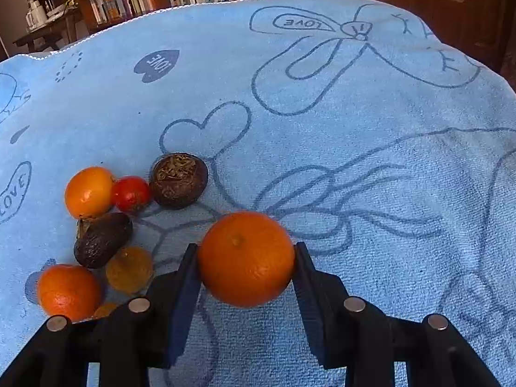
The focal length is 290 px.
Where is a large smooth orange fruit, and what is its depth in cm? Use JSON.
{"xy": [245, 253], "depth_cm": 10.1}
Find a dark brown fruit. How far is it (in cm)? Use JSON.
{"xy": [178, 180], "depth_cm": 17.4}
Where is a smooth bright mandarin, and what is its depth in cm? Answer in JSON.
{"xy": [88, 191], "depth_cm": 17.2}
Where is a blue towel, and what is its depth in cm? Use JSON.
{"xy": [330, 115], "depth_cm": 21.5}
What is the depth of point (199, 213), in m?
0.178
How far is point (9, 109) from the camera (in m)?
0.369
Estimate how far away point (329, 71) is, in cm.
25.3
